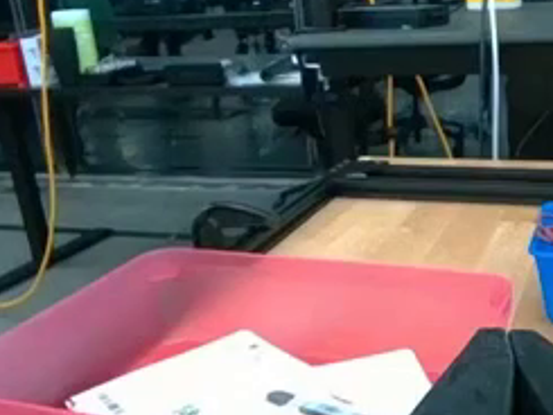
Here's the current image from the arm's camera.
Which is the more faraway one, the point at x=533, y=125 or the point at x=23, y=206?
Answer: the point at x=23, y=206
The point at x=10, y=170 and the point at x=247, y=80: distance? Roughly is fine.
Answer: roughly 1.2 m
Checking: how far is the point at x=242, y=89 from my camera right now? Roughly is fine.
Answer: roughly 2.1 m
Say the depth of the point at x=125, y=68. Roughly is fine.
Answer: roughly 2.4 m
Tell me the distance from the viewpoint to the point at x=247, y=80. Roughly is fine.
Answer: roughly 2.1 m
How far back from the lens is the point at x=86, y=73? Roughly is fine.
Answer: roughly 2.4 m
